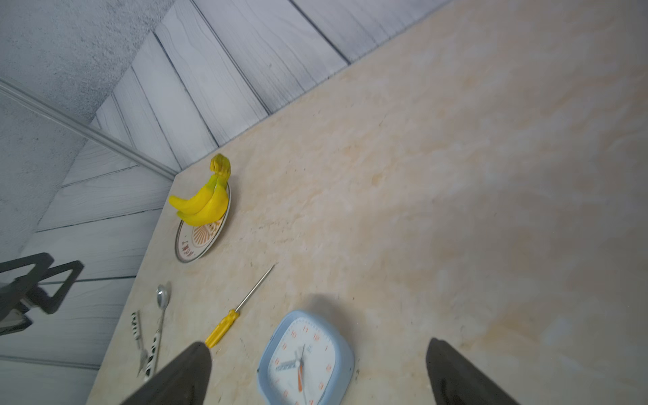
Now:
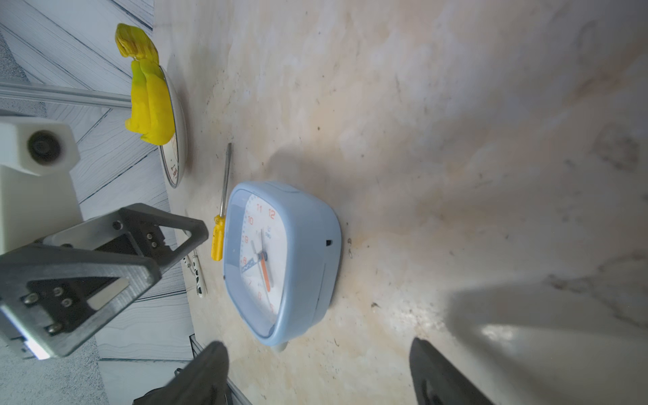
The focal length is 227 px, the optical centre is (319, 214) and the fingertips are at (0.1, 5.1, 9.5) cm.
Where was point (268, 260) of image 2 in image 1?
[304, 368]
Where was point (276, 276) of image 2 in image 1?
[307, 381]
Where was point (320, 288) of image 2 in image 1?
[335, 400]
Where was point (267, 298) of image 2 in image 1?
[296, 397]
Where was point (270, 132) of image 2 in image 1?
[315, 280]
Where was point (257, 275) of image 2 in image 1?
[291, 377]
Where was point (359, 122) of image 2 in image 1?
[379, 309]
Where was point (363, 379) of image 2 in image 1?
out of view
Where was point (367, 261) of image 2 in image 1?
[367, 388]
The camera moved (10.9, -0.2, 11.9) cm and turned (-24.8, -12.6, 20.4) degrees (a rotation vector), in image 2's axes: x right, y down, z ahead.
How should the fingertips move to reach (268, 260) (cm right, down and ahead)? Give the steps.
Match in image 1: (304, 368)
Lens distortion: small
Corrected for the turn = (304, 368) rotated by (24.8, 12.6, -20.4) degrees = (384, 243)
Parallax in x = 384 - 268 = 116 px
Pixels from centre = 384 - 319 = 65 px
Depth = (focal length * move right - pixels from centre * move ahead) / parallax = (227 * 10.9 - 65 * 11.9) / 116 = (2474.3 - 773.5) / 116 = 1700.8 / 116 = 14.7 cm
Right of the camera: about -3.3 cm
Down from the camera: about 2.8 cm
From the fingertips = (right, down, depth) - fingertips = (-3.3, 2.8, 14.7) - (0.1, 5.1, 9.5) = (-3.4, -2.3, 5.2) cm
Between the fingers? no
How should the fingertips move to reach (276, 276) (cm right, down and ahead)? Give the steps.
Match in image 1: (307, 381)
Lens distortion: small
Corrected for the turn = (307, 381) rotated by (24.8, 12.6, -20.4) degrees = (390, 252)
Parallax in x = 390 - 276 = 114 px
Pixels from centre = 390 - 319 = 71 px
Depth = (focal length * move right - pixels from centre * move ahead) / parallax = (227 * 10.9 - 71 * 11.9) / 114 = (2474.3 - 844.9) / 114 = 1629.4 / 114 = 14.3 cm
Right of the camera: about -2.7 cm
Down from the camera: about 3.7 cm
From the fingertips = (right, down, depth) - fingertips = (-2.7, 3.7, 14.3) - (0.1, 5.1, 9.5) = (-2.8, -1.4, 4.8) cm
Between the fingers? no
